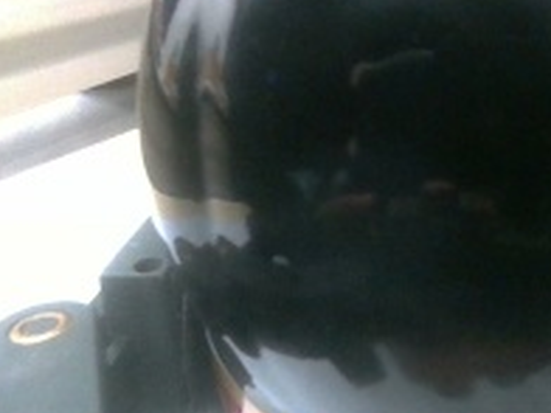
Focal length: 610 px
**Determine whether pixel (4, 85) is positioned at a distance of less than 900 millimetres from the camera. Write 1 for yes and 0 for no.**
0

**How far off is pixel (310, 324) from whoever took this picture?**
65 millimetres

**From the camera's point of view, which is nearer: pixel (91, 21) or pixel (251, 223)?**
pixel (251, 223)

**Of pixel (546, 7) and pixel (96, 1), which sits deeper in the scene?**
pixel (96, 1)

